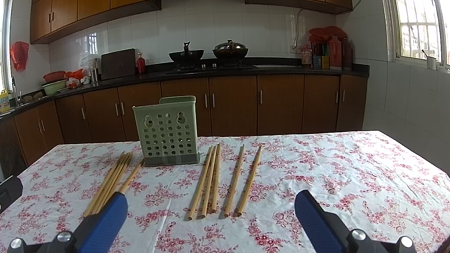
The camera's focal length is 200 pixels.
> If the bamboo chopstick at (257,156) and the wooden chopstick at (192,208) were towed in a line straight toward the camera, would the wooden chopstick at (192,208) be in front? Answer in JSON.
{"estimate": "yes"}
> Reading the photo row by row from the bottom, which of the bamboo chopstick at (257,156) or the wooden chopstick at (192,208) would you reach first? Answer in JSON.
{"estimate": "the wooden chopstick"}
